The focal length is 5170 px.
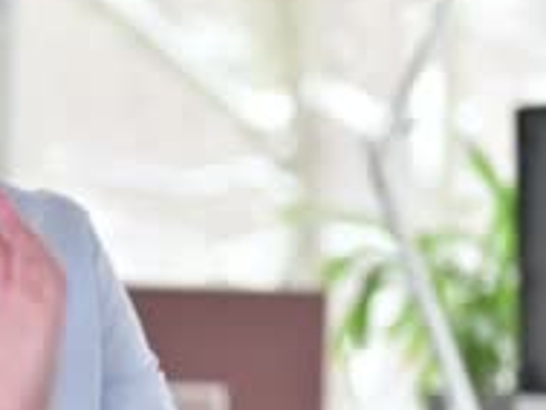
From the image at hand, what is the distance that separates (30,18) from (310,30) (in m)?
0.50

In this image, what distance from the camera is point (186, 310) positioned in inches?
288

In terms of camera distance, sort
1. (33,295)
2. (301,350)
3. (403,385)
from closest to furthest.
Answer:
(33,295), (301,350), (403,385)

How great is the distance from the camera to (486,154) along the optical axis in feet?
28.8

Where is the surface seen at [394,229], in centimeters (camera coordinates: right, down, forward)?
(17, 4, 741)

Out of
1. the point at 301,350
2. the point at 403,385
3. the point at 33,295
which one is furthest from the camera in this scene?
the point at 403,385

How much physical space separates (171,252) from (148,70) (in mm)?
328

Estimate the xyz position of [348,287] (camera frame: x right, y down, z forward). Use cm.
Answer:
(13, 14, 903)

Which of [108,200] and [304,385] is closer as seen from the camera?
[304,385]

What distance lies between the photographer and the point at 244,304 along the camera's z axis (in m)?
7.35

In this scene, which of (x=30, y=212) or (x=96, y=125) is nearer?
(x=30, y=212)

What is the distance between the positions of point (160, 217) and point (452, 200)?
1.81ft

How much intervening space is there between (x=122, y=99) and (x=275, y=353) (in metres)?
1.86

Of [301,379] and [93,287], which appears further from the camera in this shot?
[301,379]

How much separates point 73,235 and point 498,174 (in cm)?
472

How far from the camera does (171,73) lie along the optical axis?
9.21 meters

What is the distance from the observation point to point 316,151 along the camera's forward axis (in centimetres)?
916

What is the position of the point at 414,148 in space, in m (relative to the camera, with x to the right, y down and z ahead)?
(0.24, -0.10, 8.96)

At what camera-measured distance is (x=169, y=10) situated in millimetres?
9212

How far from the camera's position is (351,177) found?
9.14 metres

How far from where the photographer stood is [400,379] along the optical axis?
8846 millimetres

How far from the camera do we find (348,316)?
8.41m

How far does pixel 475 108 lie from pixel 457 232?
372mm
